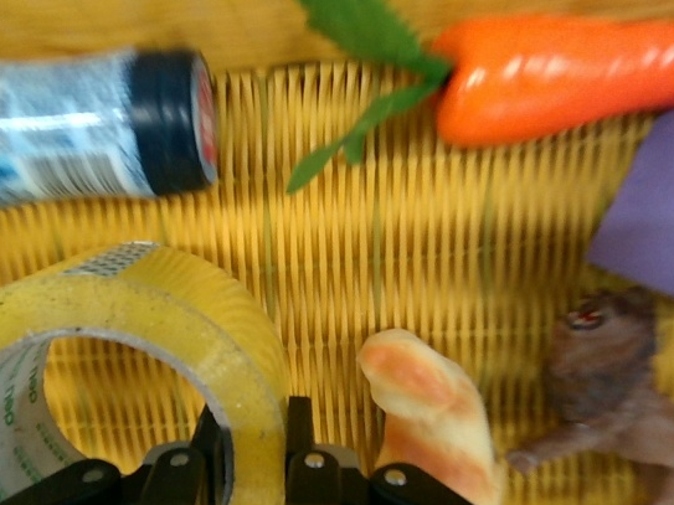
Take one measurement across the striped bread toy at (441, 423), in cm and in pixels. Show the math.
Actual size ≈ 4.1 cm
Edges: (382, 442), (484, 410)
Apparent size = √((484 - 382)² + (442 - 410)²) = 107 px
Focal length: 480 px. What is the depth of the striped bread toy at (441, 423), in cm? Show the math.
Depth = focal length · actual size / apparent size = 480 · 4.1 / 107 = 18.4 cm
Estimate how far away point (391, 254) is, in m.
0.193
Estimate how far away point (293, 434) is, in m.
0.132
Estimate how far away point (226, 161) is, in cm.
18.7
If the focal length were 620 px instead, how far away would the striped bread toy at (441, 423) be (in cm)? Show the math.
Depth = focal length · actual size / apparent size = 620 · 4.1 / 107 = 23.8 cm
